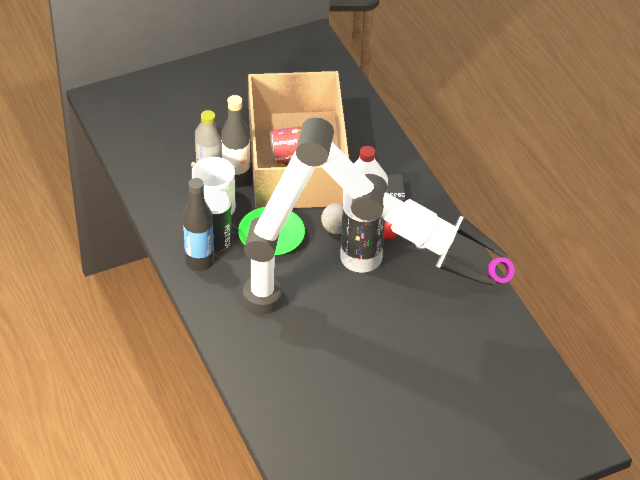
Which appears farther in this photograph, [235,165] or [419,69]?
[419,69]

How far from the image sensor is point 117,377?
13.454 ft

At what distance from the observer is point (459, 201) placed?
4528mm

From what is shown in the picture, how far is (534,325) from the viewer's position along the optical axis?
3401 mm

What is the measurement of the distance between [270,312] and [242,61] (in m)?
0.769

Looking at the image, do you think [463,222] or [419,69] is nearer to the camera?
[463,222]

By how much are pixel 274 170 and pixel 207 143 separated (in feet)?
0.546

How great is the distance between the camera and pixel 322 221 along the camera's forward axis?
353.5 centimetres

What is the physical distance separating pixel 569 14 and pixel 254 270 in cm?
207.9

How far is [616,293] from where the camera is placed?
4319mm

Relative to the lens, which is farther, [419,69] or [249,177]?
[419,69]

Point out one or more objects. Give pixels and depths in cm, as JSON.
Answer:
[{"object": "ball", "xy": [333, 218], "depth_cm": 351.2}]

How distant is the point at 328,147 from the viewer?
3.053 m

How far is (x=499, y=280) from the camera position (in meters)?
3.239

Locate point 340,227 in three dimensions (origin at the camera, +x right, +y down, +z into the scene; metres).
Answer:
(0.043, -0.026, 3.518)

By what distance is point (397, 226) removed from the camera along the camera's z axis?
3182 millimetres

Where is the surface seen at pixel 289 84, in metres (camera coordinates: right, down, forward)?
(-0.068, -0.347, 3.740)

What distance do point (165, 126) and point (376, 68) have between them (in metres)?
1.250
